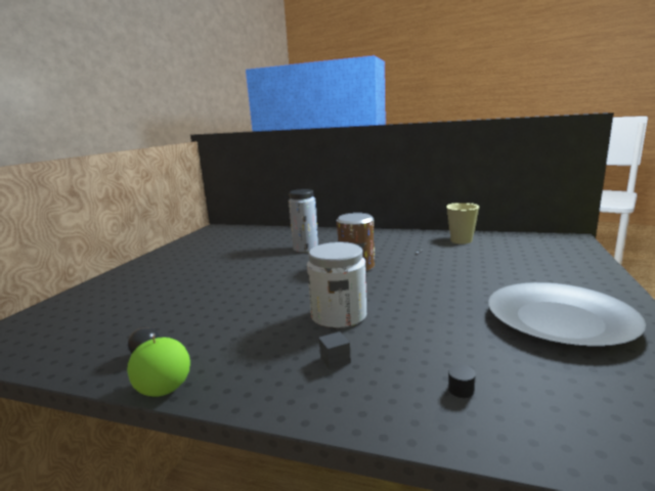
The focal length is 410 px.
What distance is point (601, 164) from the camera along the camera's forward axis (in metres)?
0.94

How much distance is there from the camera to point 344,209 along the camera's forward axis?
1.16 m

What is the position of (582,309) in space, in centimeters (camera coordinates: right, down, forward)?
(39.1, 9.8, 63.0)

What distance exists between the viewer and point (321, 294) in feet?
2.00

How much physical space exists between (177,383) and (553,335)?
49.6 centimetres

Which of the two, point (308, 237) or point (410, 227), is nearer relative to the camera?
point (308, 237)

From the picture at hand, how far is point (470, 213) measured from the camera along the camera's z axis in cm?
94.6

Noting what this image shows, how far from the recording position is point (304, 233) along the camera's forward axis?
961 mm

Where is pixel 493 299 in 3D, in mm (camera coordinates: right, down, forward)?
(263, 85, 649)

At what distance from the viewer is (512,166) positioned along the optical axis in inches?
39.24

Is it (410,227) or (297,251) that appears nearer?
(297,251)

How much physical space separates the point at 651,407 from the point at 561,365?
94 millimetres

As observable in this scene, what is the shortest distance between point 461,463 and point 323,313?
29.1cm

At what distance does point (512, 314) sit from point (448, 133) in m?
0.55

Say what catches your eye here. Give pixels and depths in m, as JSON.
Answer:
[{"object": "plate", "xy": [567, 313], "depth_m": 0.621}, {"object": "cylinder", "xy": [462, 381], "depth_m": 0.454}, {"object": "jar", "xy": [303, 220], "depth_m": 0.951}, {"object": "cup", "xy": [462, 222], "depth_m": 0.956}]

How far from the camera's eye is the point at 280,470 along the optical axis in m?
1.17

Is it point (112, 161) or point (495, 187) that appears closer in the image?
point (112, 161)

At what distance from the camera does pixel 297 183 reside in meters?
1.18
